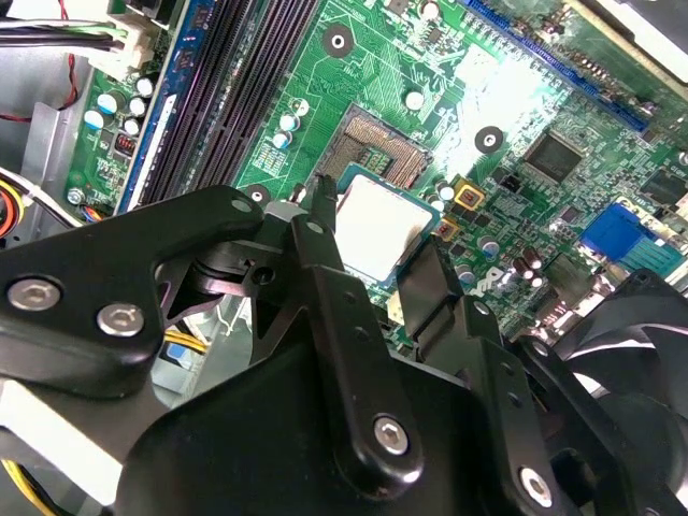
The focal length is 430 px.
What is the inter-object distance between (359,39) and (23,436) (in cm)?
16.0

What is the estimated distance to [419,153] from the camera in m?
0.185

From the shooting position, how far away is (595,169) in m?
0.187

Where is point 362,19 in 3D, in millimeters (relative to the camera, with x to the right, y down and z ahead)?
(7, -90, 161)

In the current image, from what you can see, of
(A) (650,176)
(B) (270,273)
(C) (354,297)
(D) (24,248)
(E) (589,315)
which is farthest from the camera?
(A) (650,176)

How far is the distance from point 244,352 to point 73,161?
116mm

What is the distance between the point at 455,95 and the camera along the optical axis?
174mm

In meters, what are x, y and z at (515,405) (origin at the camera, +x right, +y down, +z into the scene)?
(0.035, 0.030, 0.085)

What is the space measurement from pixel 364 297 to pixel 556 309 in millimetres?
168

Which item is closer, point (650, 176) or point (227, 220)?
point (227, 220)

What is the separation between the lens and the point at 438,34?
0.533ft

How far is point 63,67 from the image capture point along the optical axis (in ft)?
0.595

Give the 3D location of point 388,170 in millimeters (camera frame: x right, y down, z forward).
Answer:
(20, -38, 188)

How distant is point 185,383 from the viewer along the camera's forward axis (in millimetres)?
273

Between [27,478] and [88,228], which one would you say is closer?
[88,228]

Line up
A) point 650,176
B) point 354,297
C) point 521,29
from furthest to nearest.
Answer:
point 650,176
point 521,29
point 354,297

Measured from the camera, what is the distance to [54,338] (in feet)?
0.189

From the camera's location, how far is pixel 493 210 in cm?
19.9

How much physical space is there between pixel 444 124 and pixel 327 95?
0.166 feet

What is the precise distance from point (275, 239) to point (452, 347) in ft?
0.177

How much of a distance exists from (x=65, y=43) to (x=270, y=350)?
11.7 cm

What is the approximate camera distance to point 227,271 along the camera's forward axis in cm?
10.6

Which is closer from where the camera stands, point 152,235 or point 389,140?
point 152,235
